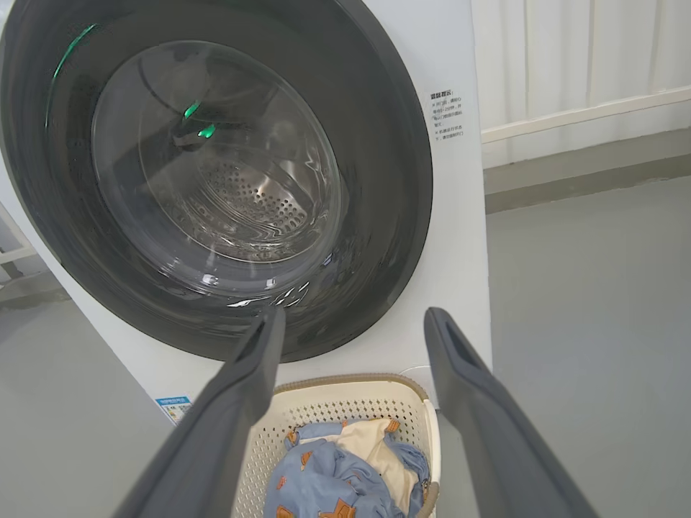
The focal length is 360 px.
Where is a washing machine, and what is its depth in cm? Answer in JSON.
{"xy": [223, 146], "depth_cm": 43.3}
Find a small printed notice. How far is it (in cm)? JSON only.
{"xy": [447, 110], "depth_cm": 35.5}
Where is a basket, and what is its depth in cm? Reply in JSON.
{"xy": [360, 396], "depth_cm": 55.2}
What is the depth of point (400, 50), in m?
0.333
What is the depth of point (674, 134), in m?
1.158
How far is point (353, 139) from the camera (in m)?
0.351
